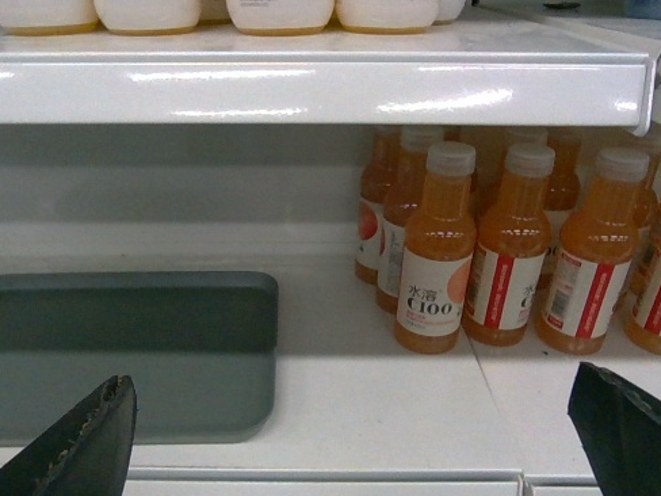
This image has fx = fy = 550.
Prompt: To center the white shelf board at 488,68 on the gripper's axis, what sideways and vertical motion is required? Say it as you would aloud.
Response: Right: seven centimetres, up: two centimetres.

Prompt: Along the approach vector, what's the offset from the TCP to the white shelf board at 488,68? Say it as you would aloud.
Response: Nineteen centimetres.

